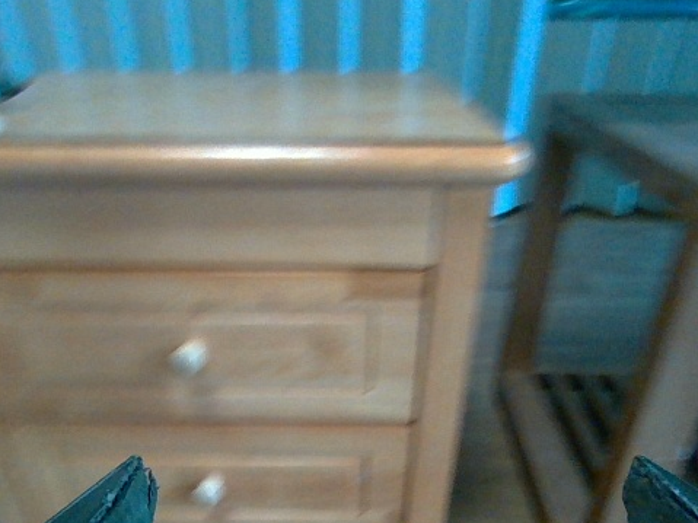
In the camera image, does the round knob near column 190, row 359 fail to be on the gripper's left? no
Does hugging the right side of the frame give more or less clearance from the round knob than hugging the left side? more
